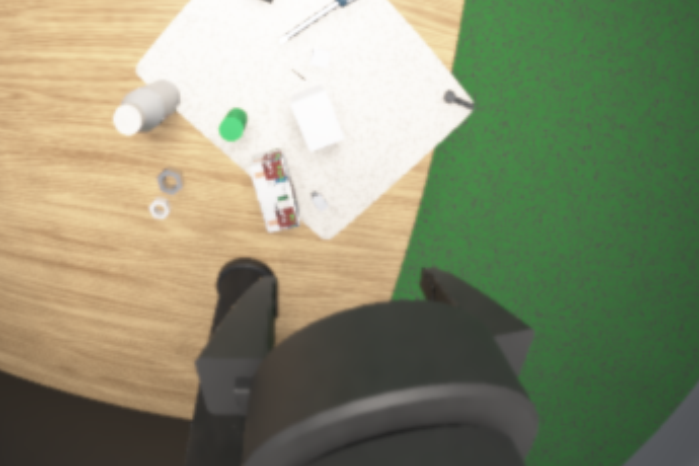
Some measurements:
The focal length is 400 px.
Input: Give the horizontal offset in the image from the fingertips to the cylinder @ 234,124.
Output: Estimate: 90 mm to the left.
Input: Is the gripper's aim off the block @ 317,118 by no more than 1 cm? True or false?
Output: False.
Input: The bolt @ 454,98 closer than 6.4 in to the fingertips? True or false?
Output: False.
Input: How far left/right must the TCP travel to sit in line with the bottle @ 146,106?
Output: Looks like 174 mm to the left.
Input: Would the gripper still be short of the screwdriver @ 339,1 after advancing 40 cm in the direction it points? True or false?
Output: False.
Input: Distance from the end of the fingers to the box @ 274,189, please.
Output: Estimated at 299 mm.
